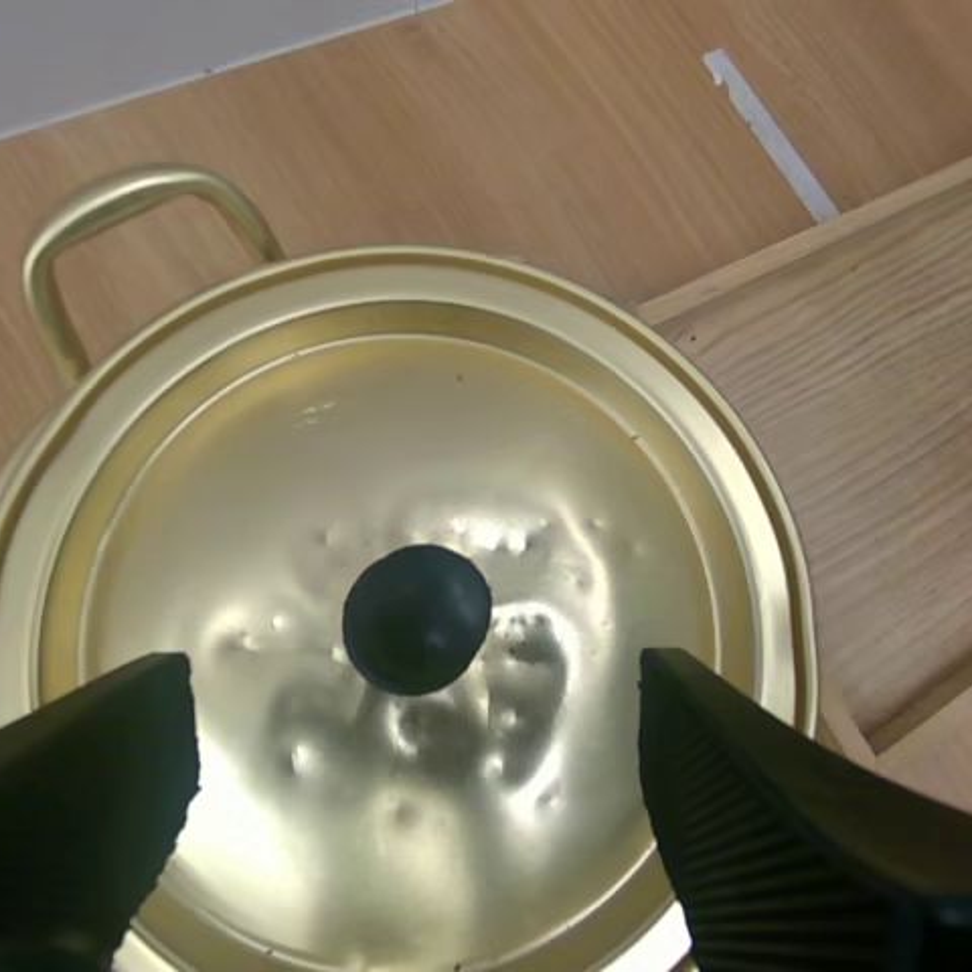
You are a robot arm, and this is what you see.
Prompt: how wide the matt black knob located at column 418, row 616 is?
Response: 2.7 cm

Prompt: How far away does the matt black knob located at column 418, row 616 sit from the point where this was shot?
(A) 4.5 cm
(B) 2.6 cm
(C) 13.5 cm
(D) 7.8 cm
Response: C

